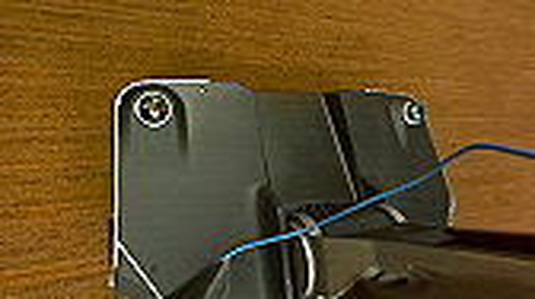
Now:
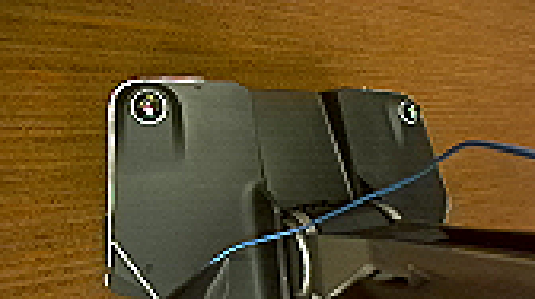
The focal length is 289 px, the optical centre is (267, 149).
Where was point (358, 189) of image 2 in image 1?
[361, 190]
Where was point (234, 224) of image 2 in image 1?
[238, 226]
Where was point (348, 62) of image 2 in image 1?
[351, 63]
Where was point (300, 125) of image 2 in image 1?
[304, 127]
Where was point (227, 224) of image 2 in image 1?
[231, 226]
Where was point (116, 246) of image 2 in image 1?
[122, 249]
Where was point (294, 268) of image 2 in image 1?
[298, 270]
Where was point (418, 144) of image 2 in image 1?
[421, 145]
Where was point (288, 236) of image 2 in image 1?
[291, 239]
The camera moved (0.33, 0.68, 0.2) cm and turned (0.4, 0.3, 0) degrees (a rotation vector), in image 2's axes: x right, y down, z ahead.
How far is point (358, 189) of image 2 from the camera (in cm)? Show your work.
Same point in image 1: (361, 190)
Lens distortion: small
With the camera's turn undone = (361, 190) rotated by (-0.4, -0.3, 0) degrees = (359, 192)
Parallax in y = 192 − 189 = 3 px, too small to triangulate
Depth ≈ 55.1 cm
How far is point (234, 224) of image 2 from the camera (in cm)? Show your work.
Same point in image 1: (238, 226)
Lens distortion: small
With the camera's turn undone = (238, 226) rotated by (-0.4, -0.3, 0) degrees = (236, 228)
Parallax in y = 228 − 224 = 4 px, too small to triangulate
Depth ≈ 43.7 cm
